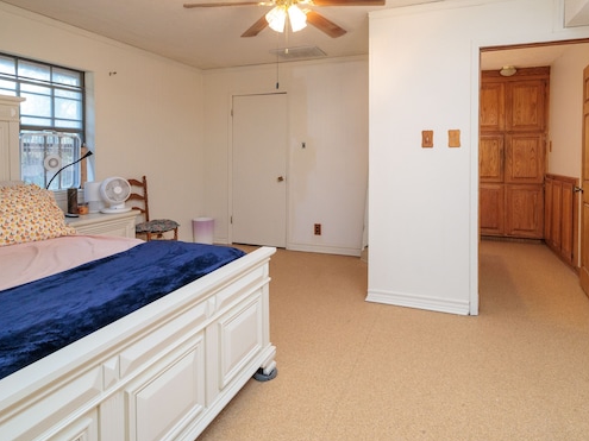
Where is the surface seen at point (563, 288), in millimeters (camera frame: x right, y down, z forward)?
(2384, 601, 3706)

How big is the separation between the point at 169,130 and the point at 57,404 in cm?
443

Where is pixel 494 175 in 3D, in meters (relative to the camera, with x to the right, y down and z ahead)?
(2.76, -0.62, 5.80)

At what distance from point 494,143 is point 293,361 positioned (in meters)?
4.66

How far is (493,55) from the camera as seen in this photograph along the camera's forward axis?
4.90m

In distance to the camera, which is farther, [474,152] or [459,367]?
[474,152]

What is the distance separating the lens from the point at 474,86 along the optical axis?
3058 mm

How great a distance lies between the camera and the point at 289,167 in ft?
17.7

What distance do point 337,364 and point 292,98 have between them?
12.1 ft

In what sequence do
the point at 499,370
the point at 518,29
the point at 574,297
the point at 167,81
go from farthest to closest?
the point at 167,81 > the point at 574,297 > the point at 518,29 > the point at 499,370

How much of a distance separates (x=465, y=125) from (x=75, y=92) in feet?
11.4

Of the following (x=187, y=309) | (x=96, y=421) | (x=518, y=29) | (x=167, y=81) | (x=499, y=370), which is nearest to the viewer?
(x=96, y=421)

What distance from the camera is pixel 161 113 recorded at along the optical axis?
4.99 metres

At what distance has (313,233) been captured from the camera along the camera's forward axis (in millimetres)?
5333

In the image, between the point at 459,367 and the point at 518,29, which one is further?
the point at 518,29

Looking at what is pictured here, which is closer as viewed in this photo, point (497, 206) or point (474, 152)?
point (474, 152)

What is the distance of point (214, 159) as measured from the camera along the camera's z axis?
5.78 meters

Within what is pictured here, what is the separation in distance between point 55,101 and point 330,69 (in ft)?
9.36

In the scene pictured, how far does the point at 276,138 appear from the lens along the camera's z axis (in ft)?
17.8

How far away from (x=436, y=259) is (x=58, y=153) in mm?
3390

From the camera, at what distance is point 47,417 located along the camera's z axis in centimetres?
105

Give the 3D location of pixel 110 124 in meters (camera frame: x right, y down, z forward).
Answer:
(-1.80, -0.95, 4.32)

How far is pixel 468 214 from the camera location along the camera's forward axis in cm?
314
